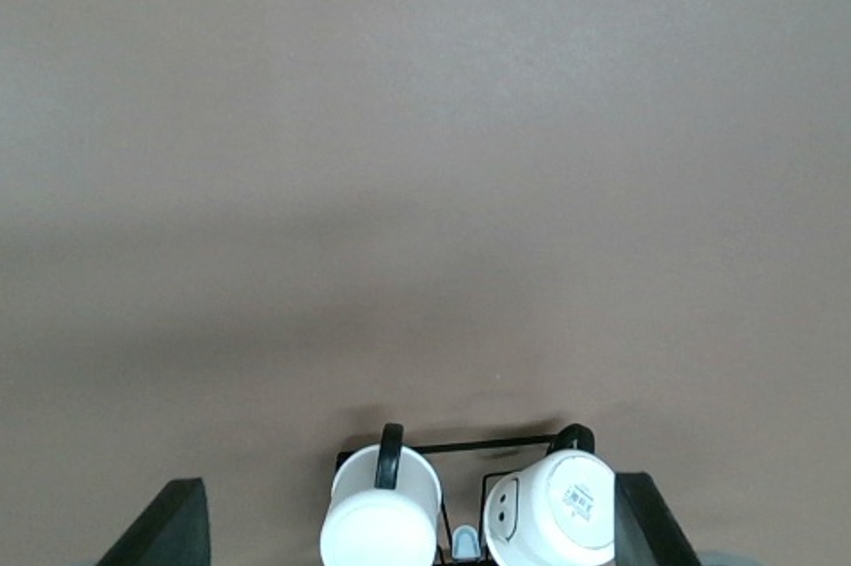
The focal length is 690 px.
| L/R of the mug rack near (465,545) w.r.t. gripper | right |
| approach-axis distance from the jaw tips to the mug rack near (465,545) (cm) | 35.7 |
